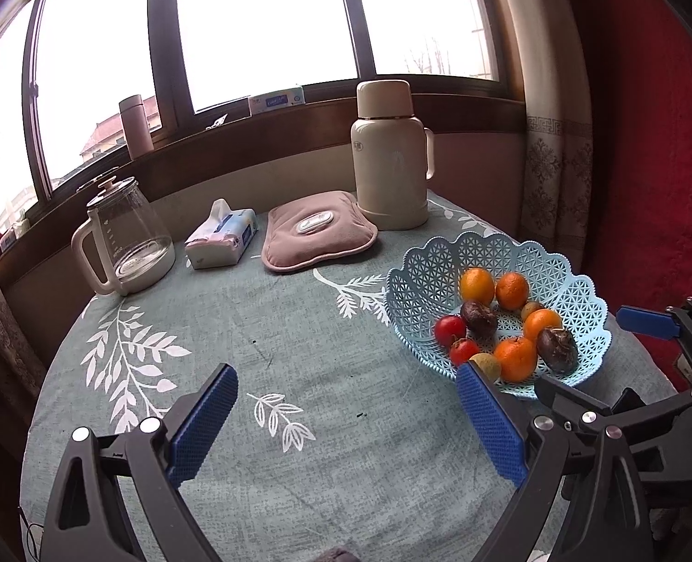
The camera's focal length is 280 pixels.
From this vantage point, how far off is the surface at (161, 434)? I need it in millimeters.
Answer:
Approximately 62 millimeters.
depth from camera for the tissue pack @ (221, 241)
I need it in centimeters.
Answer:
Approximately 41.4 centimeters.
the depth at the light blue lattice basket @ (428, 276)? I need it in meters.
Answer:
Approximately 0.297 meters.
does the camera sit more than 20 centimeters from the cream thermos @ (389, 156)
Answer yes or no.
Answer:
Yes.
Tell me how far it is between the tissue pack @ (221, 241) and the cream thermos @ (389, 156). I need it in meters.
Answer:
Approximately 0.292 meters.
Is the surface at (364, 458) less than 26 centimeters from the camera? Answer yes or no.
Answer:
Yes.
